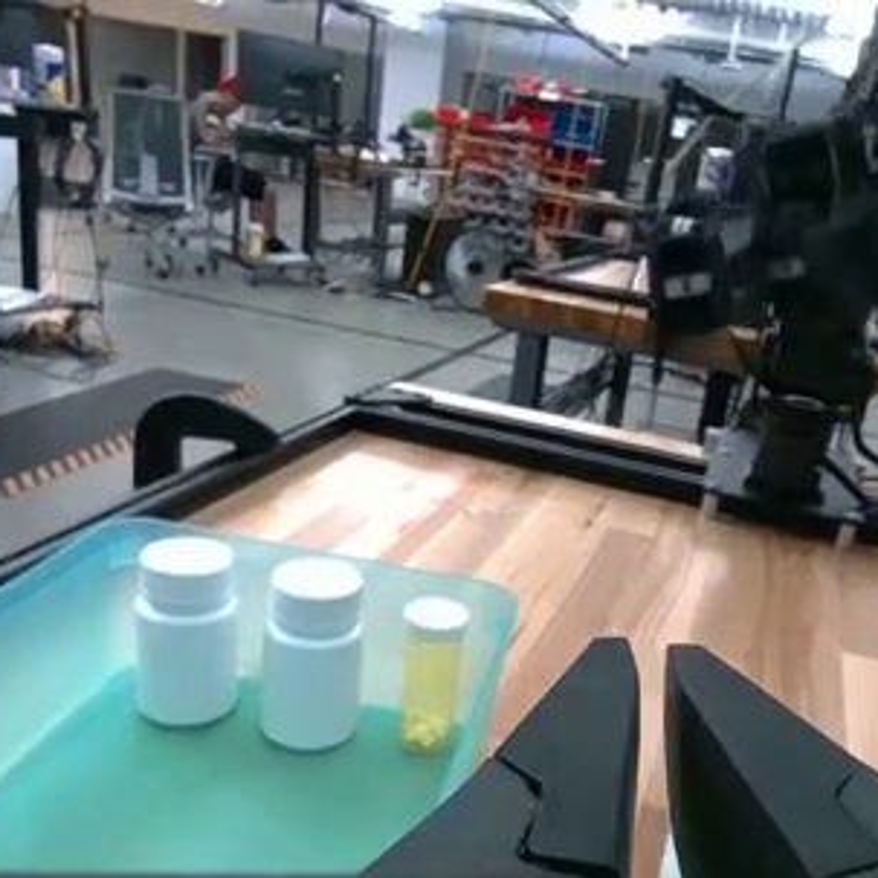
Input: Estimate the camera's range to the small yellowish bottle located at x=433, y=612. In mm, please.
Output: 386 mm
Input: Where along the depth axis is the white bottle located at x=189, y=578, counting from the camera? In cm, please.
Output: 36.9 cm
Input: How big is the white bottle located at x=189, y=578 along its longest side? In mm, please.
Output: 79 mm
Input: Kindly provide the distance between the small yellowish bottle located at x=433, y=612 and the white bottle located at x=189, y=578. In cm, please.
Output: 9.6 cm
